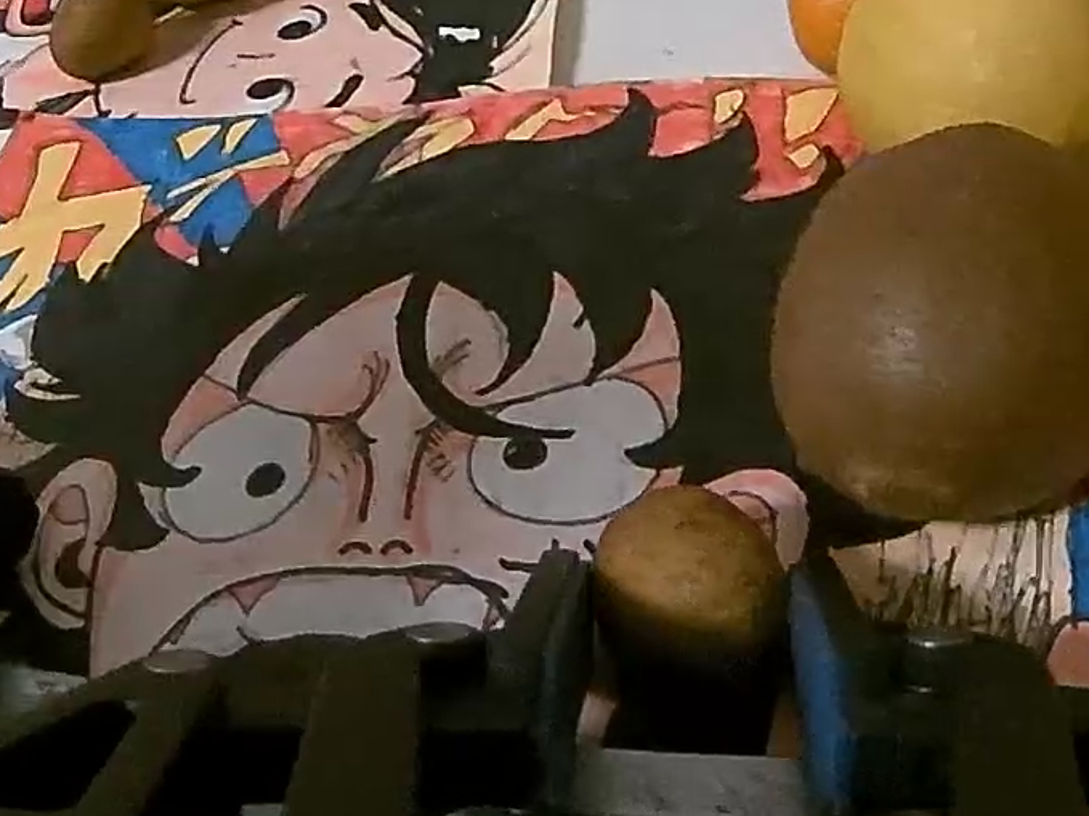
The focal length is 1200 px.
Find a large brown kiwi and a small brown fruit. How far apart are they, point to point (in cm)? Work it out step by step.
Large brown kiwi: at (963, 319), depth ≈ 16.2 cm
Small brown fruit: at (108, 23), depth ≈ 28.7 cm
Difference across the image ≈ 20.6 cm
Depth difference = 28.7 − 16.2 = 12.5 cm
Total distance = √(difference across the image² + depth difference²) = √(20.6² + 12.5²) = 24.1 cm
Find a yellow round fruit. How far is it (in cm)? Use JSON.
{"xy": [980, 23], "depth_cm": 20.1}
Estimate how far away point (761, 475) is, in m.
0.193
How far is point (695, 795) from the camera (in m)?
0.136
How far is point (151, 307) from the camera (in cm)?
22.9
